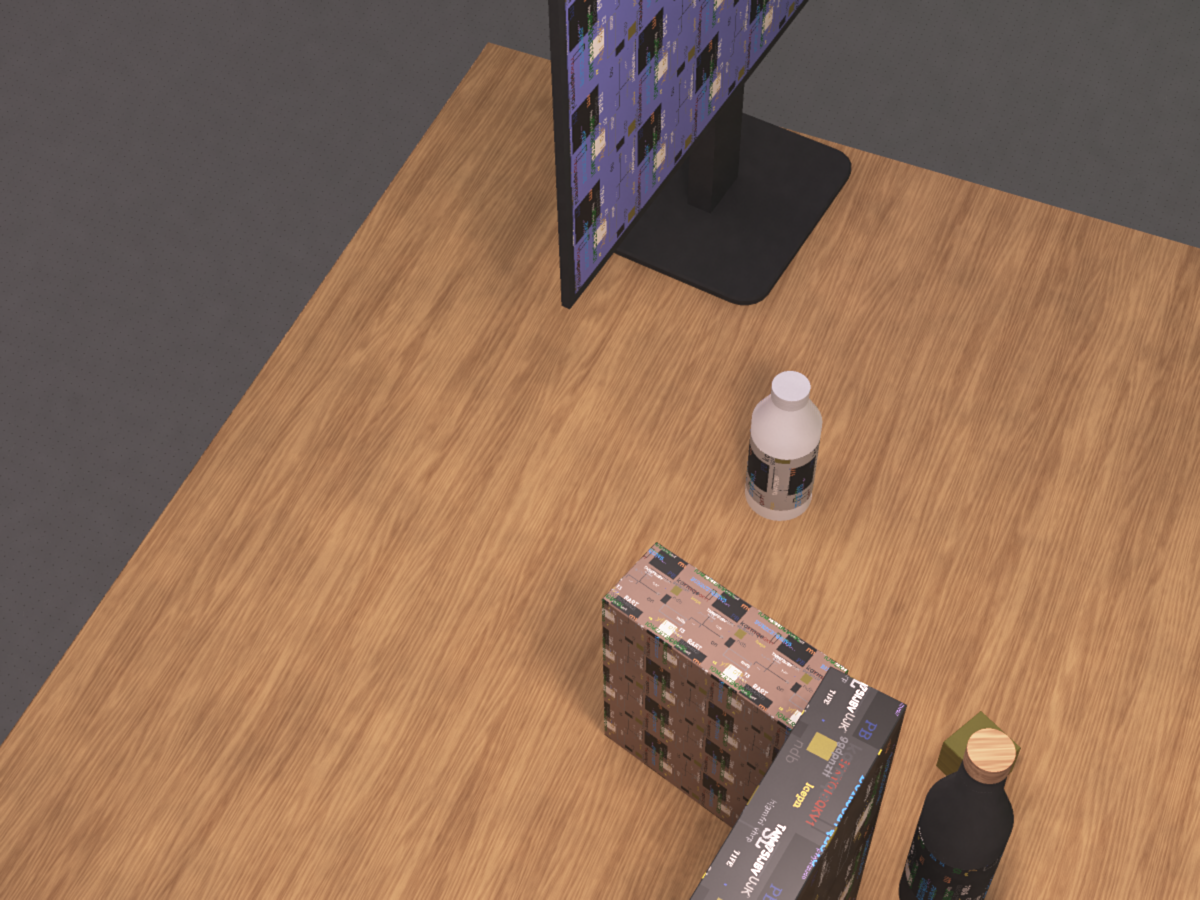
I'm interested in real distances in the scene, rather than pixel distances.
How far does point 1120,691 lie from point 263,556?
0.70m

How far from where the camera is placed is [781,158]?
1754mm

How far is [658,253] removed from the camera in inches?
66.28

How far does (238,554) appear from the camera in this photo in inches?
59.25

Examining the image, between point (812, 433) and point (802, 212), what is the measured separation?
34.6cm

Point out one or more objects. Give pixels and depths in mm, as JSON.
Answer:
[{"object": "monitor", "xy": [650, 122], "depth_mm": 1448}, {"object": "box", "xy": [701, 681], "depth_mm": 1222}]

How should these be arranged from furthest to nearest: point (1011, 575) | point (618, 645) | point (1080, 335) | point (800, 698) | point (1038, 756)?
point (1080, 335) → point (1011, 575) → point (1038, 756) → point (618, 645) → point (800, 698)

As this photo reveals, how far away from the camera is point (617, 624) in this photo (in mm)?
1251

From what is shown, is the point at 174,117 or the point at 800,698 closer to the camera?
the point at 800,698

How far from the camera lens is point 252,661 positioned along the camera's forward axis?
1.45 m

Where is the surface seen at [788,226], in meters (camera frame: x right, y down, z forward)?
(0.176, -0.209, 1.702)

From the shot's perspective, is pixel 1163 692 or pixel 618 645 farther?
pixel 1163 692

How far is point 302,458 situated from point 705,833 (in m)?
0.48

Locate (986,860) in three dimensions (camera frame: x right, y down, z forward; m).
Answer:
(0.256, 0.272, 1.205)

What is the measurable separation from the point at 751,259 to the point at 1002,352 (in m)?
0.24

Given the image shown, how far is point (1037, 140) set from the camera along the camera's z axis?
308.2 centimetres

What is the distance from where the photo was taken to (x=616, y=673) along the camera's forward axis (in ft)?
4.29

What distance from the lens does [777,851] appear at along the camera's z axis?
102.3cm
